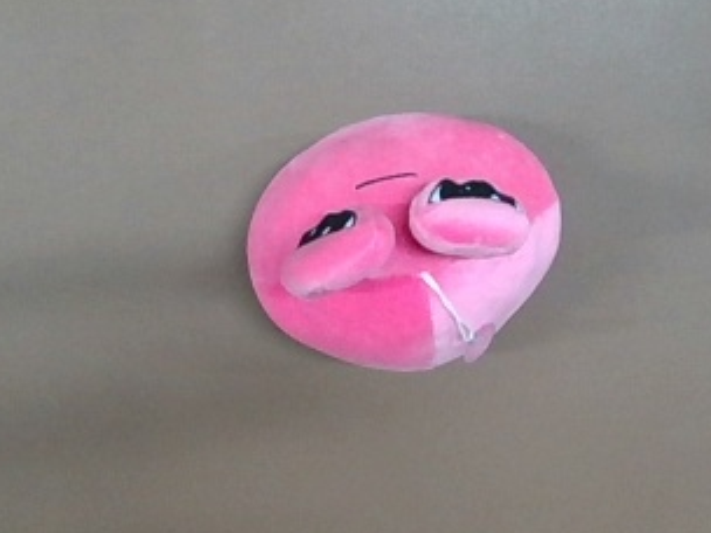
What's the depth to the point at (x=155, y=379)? ~65.3 cm.
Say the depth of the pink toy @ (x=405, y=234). ~47.0 cm.
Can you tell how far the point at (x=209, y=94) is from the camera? ~61.3 cm.
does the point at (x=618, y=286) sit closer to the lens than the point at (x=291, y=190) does No.
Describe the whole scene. A round pink plush toy with a face lies on a plain grayish-brown surface. It has black-and-white eyes partly covered by puffy pink pieces, a thin dark line on its face, and a lighter pink section with a white string. Nothing else is in view.
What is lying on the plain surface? A pink plush toy
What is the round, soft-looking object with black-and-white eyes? It is a pink plush toy.
